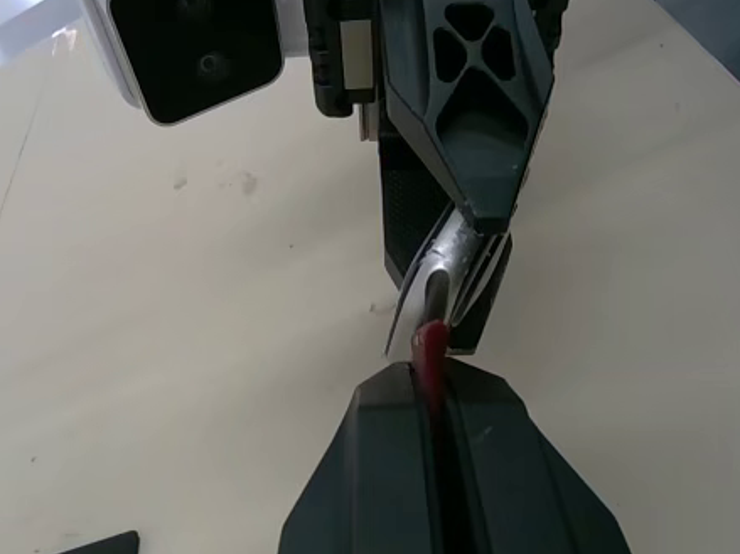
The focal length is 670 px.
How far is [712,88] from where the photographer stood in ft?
0.865

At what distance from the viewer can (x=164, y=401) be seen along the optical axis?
0.926 feet

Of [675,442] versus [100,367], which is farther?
[100,367]

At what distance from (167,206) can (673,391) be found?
11.59 inches

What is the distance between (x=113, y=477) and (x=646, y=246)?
0.729ft

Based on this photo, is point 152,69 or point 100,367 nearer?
point 152,69

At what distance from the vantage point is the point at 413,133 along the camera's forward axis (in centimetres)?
11.1

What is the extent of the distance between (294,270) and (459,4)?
195 millimetres

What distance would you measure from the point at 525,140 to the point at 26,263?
15.62 inches

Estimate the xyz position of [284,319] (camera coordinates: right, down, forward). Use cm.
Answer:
(-3.7, 1.8, 28.3)

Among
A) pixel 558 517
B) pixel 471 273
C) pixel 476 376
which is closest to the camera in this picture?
pixel 558 517

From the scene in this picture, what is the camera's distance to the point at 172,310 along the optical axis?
0.321m

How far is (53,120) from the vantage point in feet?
1.853

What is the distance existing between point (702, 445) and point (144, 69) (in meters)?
0.173

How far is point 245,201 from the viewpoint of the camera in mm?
354

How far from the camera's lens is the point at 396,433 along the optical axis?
2.83 inches

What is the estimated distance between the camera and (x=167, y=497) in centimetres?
24.8

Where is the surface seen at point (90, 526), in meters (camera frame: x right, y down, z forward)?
(-0.110, 0.098, 0.255)

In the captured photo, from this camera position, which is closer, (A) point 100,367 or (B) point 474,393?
(B) point 474,393

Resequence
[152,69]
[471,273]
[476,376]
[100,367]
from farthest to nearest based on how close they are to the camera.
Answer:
[100,367] > [152,69] > [471,273] > [476,376]

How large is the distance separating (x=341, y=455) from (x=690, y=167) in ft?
0.705

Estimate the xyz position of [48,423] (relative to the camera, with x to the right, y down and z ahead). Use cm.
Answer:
(-15.1, 6.9, 30.8)

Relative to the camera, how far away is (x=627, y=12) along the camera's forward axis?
1.049ft
